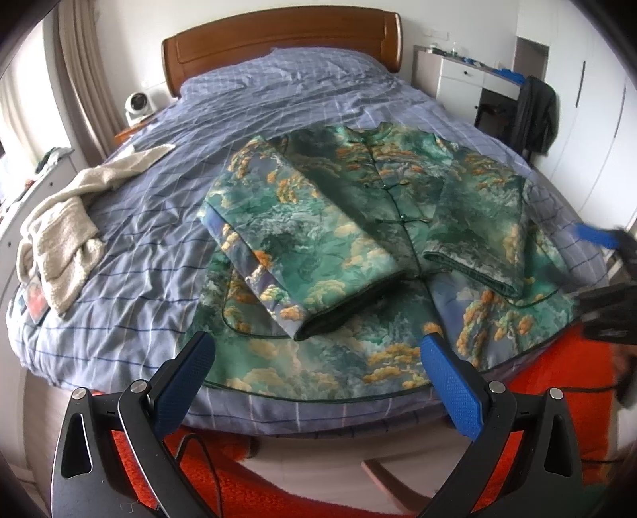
### Give me the range from the camera to the spot at pixel (x=260, y=424). Give it in centimeters.
22.0 cm

### Give me the range from the camera to the spot at pixel (x=393, y=394). Give it in centimeters.
19.9 cm

### Give me the range from the camera to the spot at pixel (x=467, y=236). Give it in centimeters.
27.5 cm

### Give me the range from the camera to the spot at pixel (x=340, y=237). Give it in centimeters.
28.5 cm

### Give me the range from the camera to the spot at pixel (x=495, y=155). Give it in centimeters.
49.6 cm

### Give me the range from the camera to the spot at pixel (x=181, y=413). Give it in centimeters.
7.1 cm

